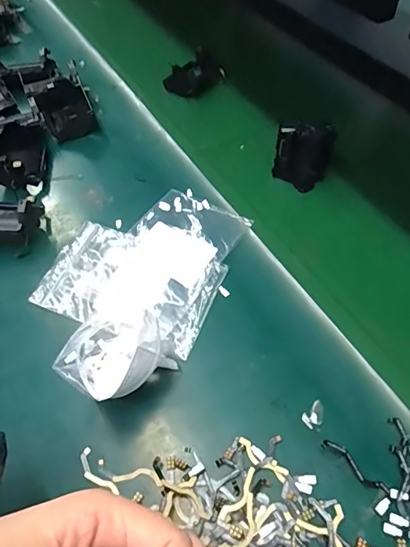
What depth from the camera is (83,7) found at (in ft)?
2.42

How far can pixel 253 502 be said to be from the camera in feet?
0.89

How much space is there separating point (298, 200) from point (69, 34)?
440 millimetres

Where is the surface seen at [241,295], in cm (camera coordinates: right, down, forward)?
(3.1, 1.9, 36.9)

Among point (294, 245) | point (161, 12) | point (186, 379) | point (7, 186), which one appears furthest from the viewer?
point (161, 12)

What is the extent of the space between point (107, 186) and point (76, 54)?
28.5 cm

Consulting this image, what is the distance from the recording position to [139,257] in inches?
15.53

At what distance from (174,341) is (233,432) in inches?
3.44

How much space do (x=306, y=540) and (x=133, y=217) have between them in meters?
0.30

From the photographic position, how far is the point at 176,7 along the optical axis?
3.419 feet

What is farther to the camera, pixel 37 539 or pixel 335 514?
pixel 335 514

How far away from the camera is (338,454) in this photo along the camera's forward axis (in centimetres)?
28.9

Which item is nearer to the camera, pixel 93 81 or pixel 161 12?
pixel 93 81

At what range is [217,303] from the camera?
36.5cm

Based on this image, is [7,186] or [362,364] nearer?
[362,364]

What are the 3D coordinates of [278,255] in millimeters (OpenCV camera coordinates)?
(68, -17, 395)

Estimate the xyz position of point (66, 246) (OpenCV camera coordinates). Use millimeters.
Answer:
(-131, -25, 400)

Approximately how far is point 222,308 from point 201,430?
0.10m

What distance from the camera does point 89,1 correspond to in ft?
2.41

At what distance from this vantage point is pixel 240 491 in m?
0.28

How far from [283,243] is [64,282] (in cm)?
20.6

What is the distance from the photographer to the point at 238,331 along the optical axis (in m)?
0.35

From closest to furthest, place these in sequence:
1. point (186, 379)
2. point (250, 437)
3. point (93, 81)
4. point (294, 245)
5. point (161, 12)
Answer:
point (250, 437) → point (186, 379) → point (294, 245) → point (93, 81) → point (161, 12)
